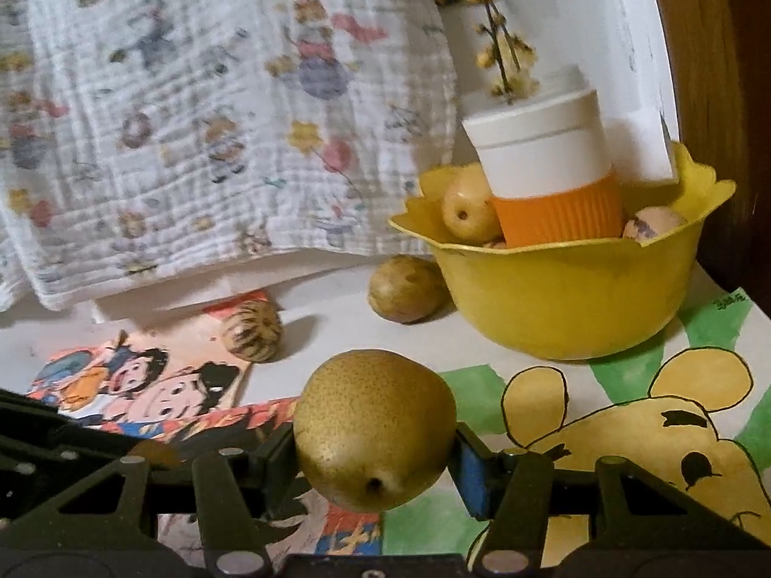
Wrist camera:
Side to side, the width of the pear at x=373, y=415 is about five centimetres.
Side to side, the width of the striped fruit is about five centimetres.
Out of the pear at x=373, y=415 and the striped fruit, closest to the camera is the pear.
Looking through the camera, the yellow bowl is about twenty-one centimetres away.
